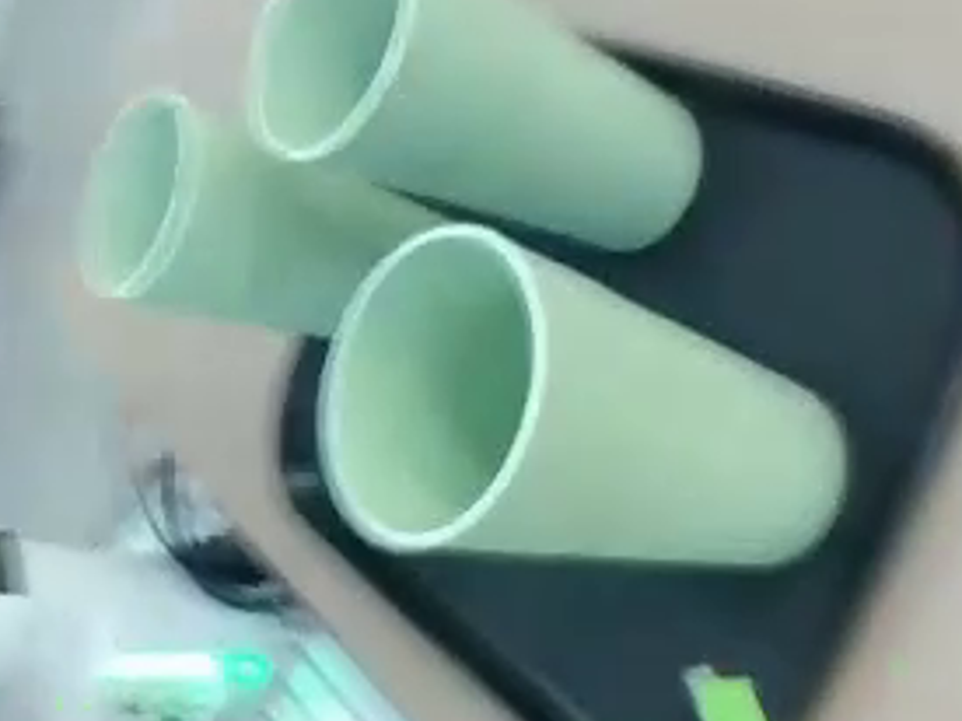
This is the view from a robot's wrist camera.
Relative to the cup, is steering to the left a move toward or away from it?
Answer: Away from
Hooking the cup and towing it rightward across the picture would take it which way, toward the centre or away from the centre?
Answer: Away from the centre
